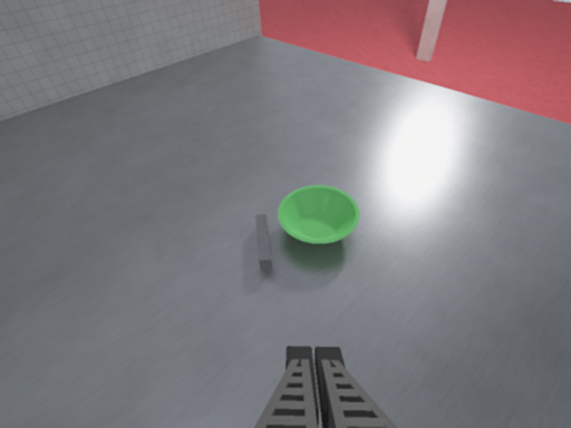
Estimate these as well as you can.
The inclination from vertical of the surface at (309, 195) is 40°.
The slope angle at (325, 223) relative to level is 0°.
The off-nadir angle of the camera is 45°.
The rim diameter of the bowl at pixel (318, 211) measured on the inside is 8 centimetres.
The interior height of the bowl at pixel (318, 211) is 2 centimetres.
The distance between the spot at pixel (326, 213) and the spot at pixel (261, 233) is 8 centimetres.
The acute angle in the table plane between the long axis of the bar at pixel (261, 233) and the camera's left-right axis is 83°.
